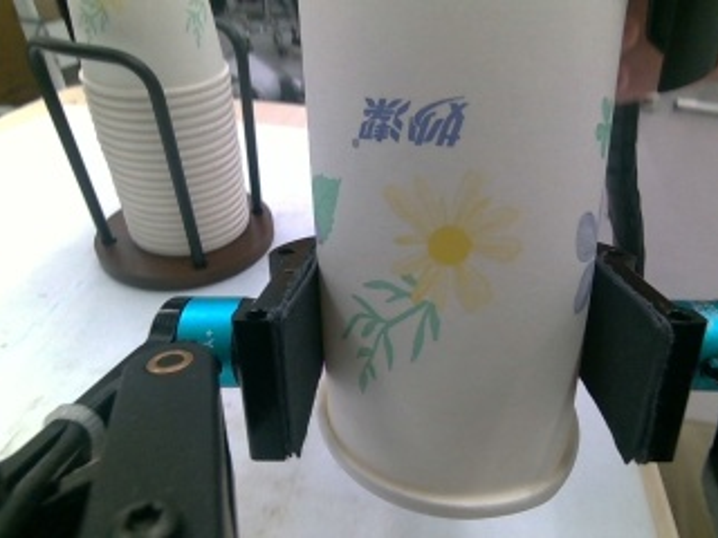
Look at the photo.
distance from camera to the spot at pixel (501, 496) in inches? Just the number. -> 3.4
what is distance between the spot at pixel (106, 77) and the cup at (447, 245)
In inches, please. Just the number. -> 9.0
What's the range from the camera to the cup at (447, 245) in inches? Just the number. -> 2.9
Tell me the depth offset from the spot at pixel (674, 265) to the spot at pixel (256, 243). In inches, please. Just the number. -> -33.4
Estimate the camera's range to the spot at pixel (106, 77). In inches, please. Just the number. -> 9.4
